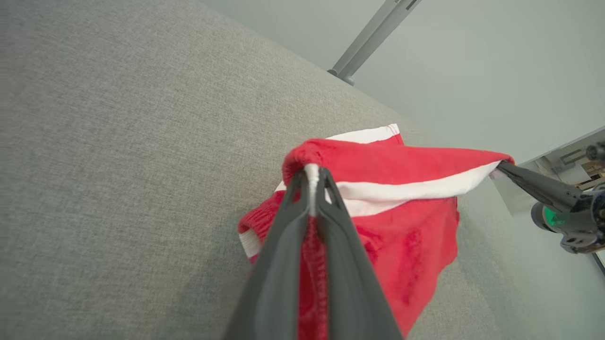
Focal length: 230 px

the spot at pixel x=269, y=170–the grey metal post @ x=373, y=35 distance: 580 mm
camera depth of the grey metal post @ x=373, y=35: 612 mm
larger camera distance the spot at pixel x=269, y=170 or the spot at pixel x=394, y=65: The spot at pixel x=394, y=65
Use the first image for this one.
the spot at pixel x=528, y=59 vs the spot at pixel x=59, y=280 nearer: The spot at pixel x=59, y=280
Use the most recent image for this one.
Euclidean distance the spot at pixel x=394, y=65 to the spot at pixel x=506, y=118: 527 mm
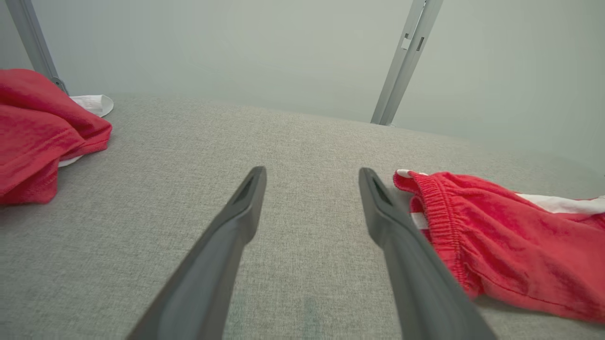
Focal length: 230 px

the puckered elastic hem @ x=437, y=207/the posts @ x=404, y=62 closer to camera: The puckered elastic hem
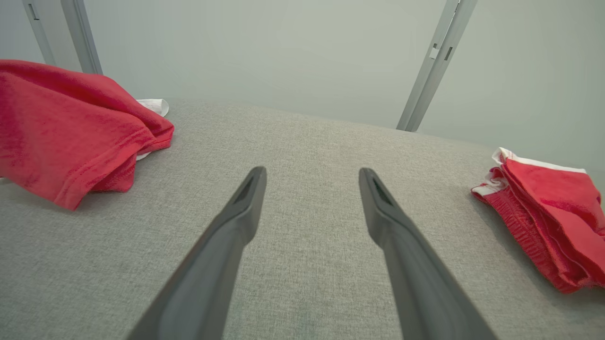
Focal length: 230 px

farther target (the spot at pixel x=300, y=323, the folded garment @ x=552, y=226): The folded garment @ x=552, y=226
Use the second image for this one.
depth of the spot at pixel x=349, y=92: 682 mm
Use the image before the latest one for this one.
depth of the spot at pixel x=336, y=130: 370 mm
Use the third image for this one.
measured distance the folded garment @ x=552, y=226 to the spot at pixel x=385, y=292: 169 mm
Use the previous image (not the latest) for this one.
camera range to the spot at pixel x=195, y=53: 621 mm
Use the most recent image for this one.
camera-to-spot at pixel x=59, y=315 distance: 136 mm
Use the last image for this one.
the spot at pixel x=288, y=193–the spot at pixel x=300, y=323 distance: 119 mm
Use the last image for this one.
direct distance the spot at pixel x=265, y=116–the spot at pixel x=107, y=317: 316 mm
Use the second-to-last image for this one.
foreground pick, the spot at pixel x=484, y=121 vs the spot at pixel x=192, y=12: The spot at pixel x=192, y=12
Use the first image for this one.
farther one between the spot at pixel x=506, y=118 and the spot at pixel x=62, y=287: The spot at pixel x=506, y=118
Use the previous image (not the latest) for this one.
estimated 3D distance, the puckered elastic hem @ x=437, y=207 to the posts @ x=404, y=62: 574 mm
